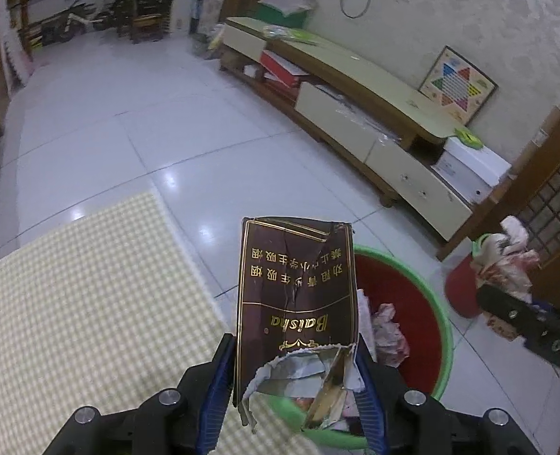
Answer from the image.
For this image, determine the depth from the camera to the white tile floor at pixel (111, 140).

114.8 centimetres

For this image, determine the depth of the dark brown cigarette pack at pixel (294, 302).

10.6 centimetres

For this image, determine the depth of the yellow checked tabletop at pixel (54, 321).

24.4 centimetres

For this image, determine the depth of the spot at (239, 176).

111.0 centimetres

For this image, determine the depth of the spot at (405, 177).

105.2 centimetres

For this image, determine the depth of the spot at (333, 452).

54.8 centimetres

